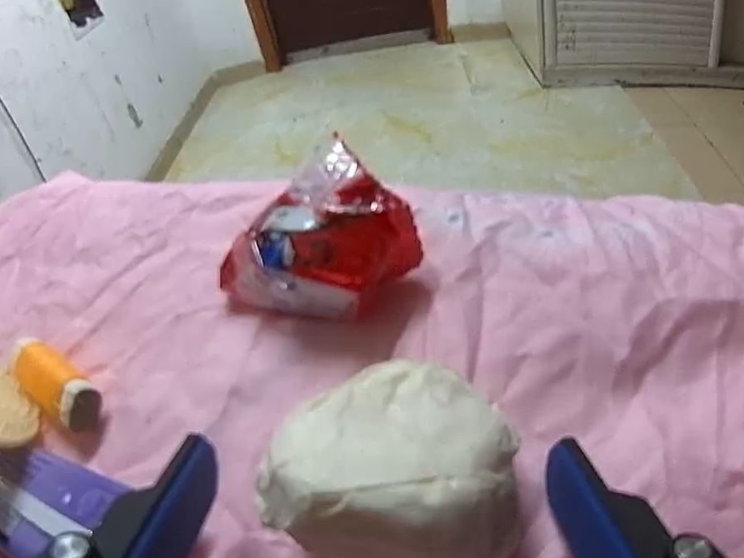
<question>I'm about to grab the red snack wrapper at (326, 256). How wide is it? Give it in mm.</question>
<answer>about 54 mm</answer>
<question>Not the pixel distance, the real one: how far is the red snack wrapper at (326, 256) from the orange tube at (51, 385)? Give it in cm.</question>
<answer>about 10.5 cm</answer>
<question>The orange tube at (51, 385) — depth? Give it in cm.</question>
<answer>about 14.8 cm</answer>
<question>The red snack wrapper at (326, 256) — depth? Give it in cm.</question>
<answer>about 15.0 cm</answer>
